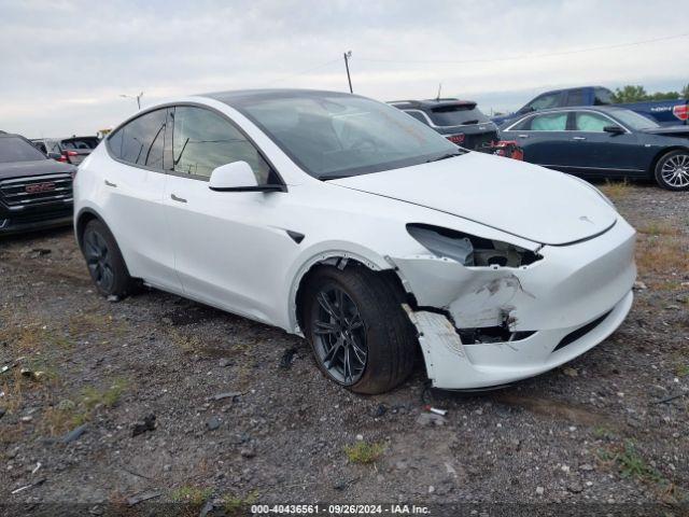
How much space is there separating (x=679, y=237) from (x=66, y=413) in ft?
19.3

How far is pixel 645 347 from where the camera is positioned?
3.60m

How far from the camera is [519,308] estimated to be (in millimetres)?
2721

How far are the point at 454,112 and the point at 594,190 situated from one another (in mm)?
6796

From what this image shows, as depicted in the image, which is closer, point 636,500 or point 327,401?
point 636,500

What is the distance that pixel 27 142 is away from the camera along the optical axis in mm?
9773

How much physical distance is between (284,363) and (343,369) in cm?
56

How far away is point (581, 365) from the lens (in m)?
3.41

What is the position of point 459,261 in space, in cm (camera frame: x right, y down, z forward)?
(54, 1, 278)

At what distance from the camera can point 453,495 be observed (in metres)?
2.46

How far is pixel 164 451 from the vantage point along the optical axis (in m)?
2.92

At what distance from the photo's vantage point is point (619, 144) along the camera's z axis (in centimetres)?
938

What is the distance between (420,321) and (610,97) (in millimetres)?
16153

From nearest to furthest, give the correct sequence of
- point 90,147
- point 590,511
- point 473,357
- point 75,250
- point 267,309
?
point 590,511, point 473,357, point 267,309, point 75,250, point 90,147

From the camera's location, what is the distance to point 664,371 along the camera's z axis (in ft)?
10.8

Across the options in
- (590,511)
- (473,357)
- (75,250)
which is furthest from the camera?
(75,250)

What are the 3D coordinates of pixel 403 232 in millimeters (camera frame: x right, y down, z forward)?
(282, -127, 2855)

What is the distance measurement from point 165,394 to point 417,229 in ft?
5.88

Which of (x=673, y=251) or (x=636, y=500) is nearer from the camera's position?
(x=636, y=500)

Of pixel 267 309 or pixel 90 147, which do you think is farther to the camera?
pixel 90 147

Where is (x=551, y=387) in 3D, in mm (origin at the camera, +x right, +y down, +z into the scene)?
(1120, 695, 3209)

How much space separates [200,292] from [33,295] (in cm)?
255

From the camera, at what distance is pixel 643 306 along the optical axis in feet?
13.9
